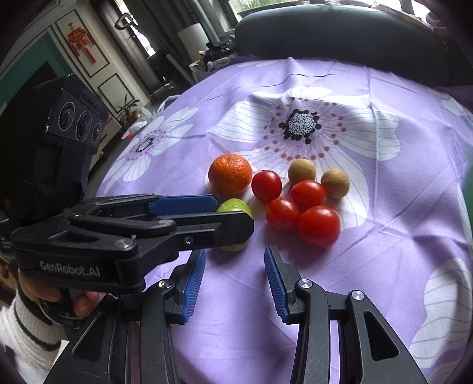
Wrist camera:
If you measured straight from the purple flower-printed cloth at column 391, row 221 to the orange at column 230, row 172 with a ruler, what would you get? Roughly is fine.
15 centimetres

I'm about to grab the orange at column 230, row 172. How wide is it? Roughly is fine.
4 centimetres

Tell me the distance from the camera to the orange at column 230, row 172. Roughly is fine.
16 centimetres

